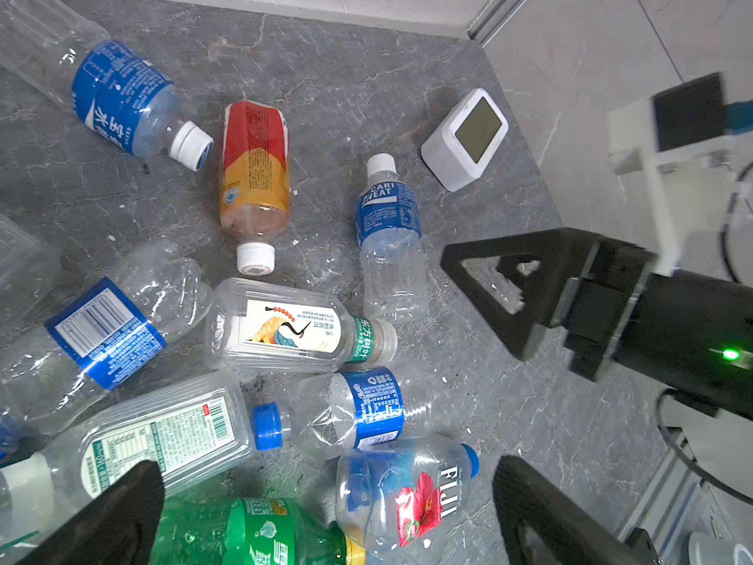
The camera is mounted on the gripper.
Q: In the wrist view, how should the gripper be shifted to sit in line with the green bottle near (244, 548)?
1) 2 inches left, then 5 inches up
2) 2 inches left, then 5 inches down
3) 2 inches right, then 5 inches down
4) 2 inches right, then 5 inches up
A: 2
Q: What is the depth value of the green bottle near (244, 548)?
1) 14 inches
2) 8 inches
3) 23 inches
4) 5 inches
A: 2
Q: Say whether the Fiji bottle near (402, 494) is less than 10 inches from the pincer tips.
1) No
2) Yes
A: 2
